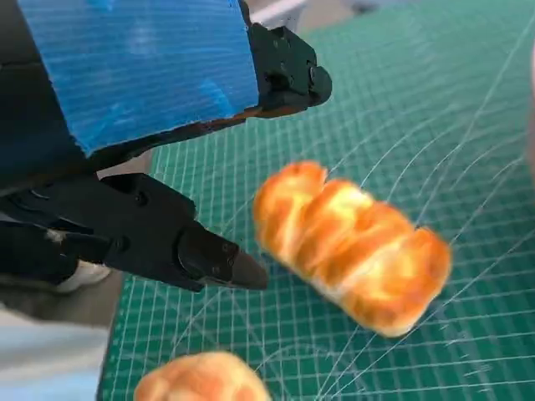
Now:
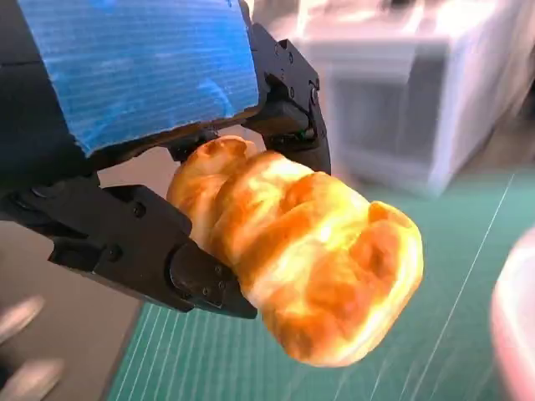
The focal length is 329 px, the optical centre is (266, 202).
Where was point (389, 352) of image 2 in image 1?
[406, 173]
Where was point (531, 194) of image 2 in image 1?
out of view
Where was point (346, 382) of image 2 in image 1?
hidden
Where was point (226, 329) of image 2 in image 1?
[234, 177]
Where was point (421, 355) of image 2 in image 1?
[440, 171]
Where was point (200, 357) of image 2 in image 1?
[212, 204]
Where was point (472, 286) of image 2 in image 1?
[505, 94]
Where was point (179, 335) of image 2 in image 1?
[189, 189]
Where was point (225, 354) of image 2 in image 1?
[236, 198]
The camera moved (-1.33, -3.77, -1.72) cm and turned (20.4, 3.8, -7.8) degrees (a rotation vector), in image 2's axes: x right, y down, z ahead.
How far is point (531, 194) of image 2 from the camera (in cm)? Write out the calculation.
Match in image 1: out of view, so can't triangulate
Estimated depth ≈ 35.7 cm
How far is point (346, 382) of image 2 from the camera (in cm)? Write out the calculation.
Match in image 1: hidden, so can't triangulate
Estimated depth ≈ 22.5 cm
